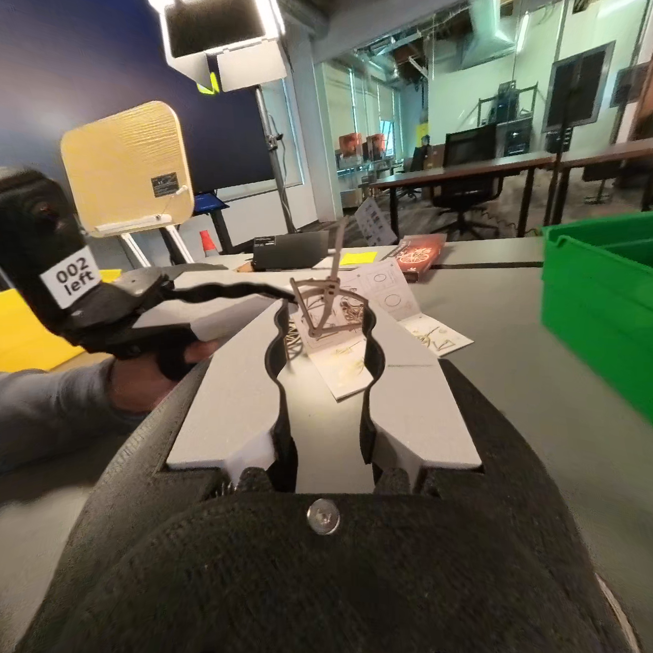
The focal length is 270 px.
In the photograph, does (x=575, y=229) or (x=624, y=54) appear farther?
(x=624, y=54)

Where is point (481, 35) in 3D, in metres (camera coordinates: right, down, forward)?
(2.627, -4.924, 4.636)

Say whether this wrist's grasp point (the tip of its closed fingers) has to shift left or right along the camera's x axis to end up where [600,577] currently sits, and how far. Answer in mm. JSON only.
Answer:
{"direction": "right", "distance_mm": 126}

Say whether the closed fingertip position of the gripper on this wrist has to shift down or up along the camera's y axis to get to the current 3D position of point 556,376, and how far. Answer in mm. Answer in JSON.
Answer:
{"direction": "down", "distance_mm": 56}

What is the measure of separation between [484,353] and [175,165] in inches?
26.71

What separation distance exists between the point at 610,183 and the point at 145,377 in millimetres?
5853

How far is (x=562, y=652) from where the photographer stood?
1.44 inches

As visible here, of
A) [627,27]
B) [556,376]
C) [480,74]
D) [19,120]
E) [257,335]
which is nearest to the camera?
[257,335]

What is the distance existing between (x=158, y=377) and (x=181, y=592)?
20.2 centimetres

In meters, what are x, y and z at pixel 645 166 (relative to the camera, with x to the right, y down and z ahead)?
(2.722, -1.362, 2.336)

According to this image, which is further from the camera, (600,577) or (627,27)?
(627,27)

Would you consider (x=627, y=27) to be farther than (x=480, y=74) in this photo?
No

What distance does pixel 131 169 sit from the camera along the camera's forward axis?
2.008 feet

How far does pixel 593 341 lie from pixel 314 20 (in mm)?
5442

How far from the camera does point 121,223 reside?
63.1 centimetres

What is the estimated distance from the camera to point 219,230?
199.8 cm

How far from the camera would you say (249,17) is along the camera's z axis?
1.552ft

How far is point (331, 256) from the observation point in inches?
27.31

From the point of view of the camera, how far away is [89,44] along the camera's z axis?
122.0cm

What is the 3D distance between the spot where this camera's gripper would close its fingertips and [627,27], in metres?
6.879

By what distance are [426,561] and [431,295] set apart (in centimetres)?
40.0

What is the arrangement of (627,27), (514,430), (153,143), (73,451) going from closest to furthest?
(514,430) < (73,451) < (153,143) < (627,27)

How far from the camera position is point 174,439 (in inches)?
2.67

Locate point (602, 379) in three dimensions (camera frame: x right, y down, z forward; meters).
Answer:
(0.225, 0.043, 0.224)

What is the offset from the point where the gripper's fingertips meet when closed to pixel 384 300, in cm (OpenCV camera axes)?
(7.8, -2.1, 21.4)

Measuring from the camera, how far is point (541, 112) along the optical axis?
4.610m

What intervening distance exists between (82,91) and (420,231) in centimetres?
327.1
